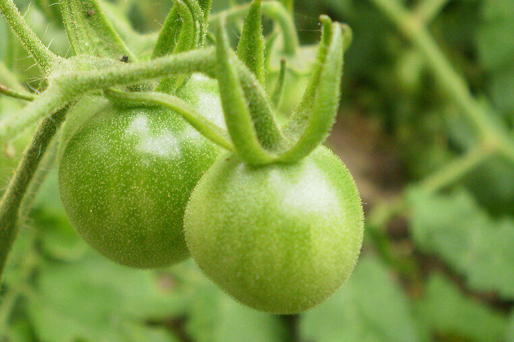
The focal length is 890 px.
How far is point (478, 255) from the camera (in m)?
0.247
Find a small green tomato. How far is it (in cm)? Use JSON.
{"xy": [276, 230], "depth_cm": 11.5}
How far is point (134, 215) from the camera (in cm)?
12.7
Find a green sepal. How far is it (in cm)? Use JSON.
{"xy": [237, 103], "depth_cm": 11.2}
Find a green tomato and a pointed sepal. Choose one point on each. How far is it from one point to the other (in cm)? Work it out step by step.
Green tomato: pixel (138, 176), depth ≈ 12.7 cm
Pointed sepal: pixel (316, 96), depth ≈ 11.3 cm
Difference across the image ≈ 2.5 cm
Depth difference = 12.7 − 11.3 = 1.4 cm
Distance = √(difference across the image² + depth difference²) = √(2.5² + 1.4²) = 2.9 cm
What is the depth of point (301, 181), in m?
0.117
